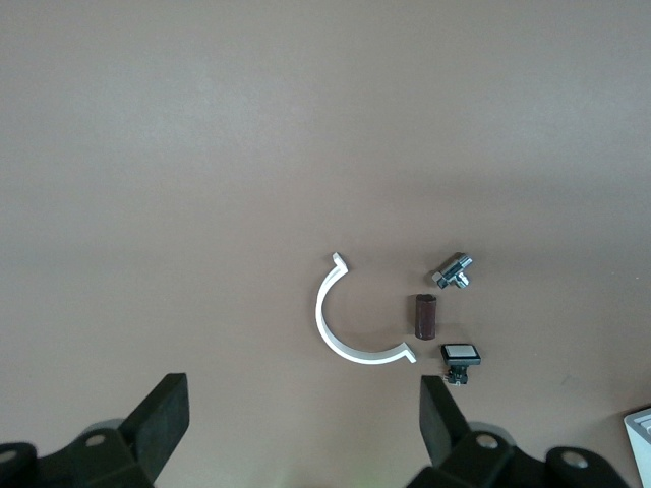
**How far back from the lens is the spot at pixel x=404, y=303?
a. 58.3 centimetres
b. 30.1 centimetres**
a

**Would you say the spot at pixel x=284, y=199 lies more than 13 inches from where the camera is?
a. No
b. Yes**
b

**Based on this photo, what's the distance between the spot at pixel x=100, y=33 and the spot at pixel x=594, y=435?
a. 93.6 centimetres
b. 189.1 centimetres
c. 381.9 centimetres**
a

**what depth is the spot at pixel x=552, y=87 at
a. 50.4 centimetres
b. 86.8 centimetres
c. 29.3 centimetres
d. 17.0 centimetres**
a

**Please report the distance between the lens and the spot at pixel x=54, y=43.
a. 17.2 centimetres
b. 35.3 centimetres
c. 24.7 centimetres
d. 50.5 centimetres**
d

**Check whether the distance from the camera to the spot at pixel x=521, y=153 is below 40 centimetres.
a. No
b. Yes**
a

